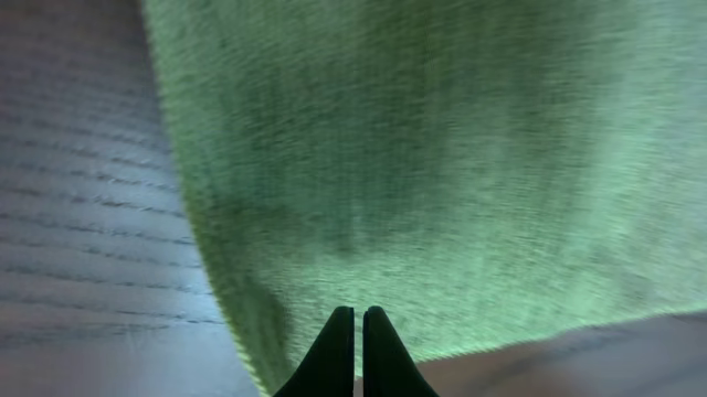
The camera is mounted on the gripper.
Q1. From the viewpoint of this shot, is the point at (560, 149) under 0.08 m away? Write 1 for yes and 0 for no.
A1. 0

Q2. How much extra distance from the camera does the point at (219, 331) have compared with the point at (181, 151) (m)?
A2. Approx. 0.027 m

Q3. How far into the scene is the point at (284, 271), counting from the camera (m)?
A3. Approx. 0.107 m

